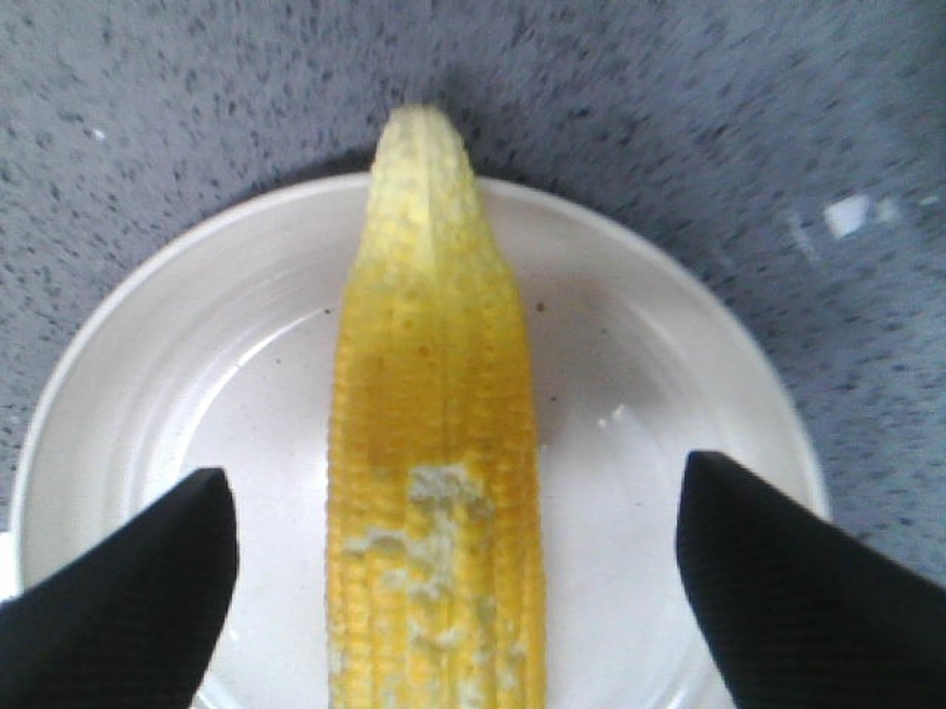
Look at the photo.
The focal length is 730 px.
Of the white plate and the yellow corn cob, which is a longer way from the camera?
The white plate is further.
